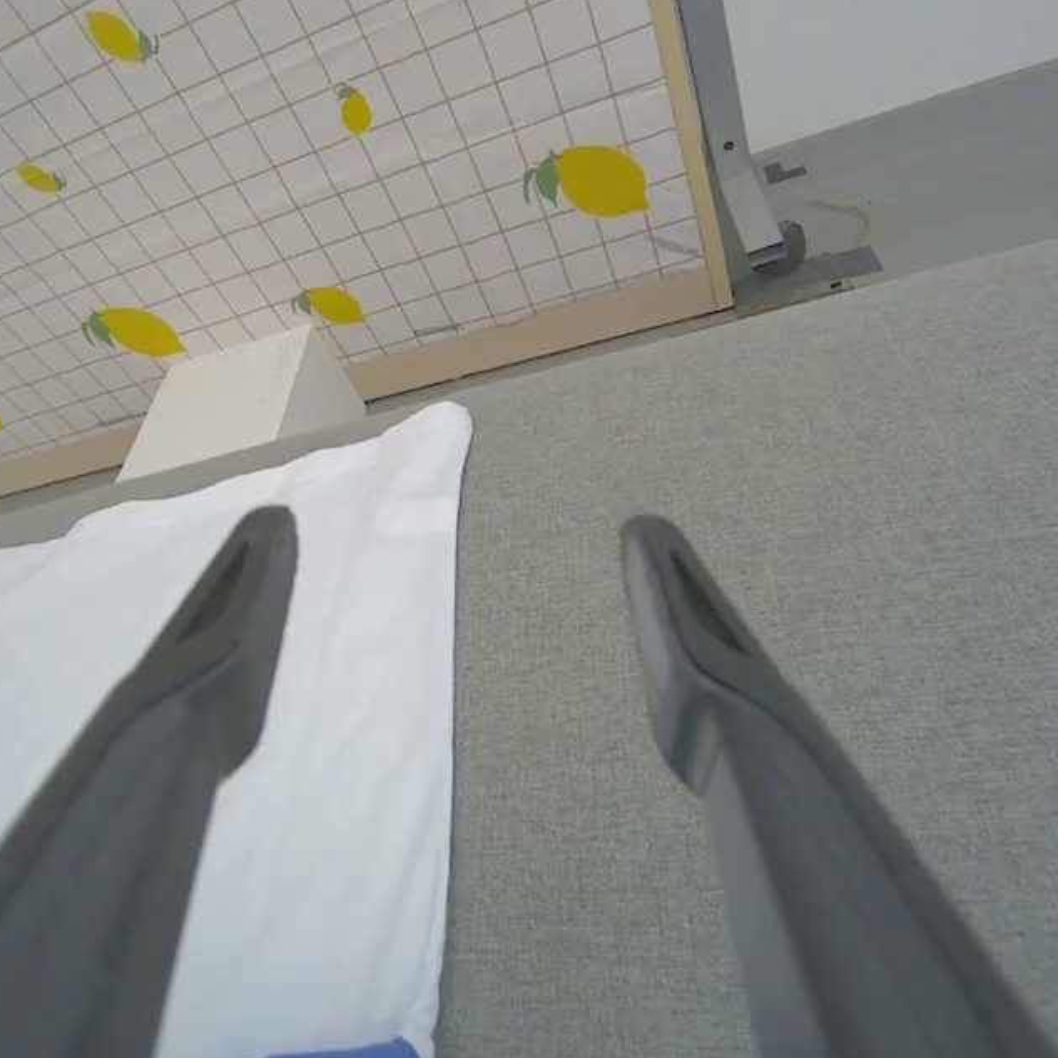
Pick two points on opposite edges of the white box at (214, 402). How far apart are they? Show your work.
Actual size: about 26.1 cm
Edges: (142, 422), (342, 369)
Size in the image = sqrt((342 - 142)^2 + (422 - 369)^2) = 207 px
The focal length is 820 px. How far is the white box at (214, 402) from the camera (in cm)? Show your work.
Depth = focal length * actual size / size in the image = 820 * 26.1 / 207 = 103.4 cm
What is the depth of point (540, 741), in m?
0.274
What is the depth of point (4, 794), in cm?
35.7
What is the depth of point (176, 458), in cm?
94.5
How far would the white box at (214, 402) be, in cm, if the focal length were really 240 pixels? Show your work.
Depth = focal length * actual size / size in the image = 240 * 26.1 / 207 = 30.3 cm
